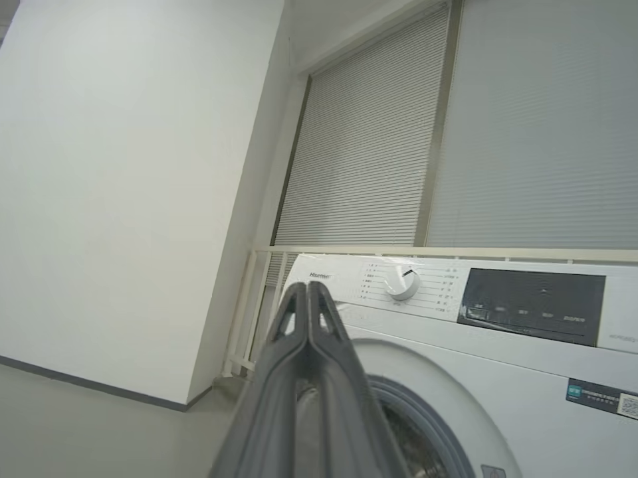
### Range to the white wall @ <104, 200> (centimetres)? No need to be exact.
I'd say 165 centimetres.

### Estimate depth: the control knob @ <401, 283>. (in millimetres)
It's about 508 millimetres away.

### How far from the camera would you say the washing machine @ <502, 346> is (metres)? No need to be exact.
About 0.40 metres.

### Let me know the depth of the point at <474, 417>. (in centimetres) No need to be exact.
I'd estimate 40 centimetres.

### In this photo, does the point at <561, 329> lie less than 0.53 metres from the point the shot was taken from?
Yes.

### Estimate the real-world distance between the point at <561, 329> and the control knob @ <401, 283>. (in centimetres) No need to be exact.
I get 20 centimetres.

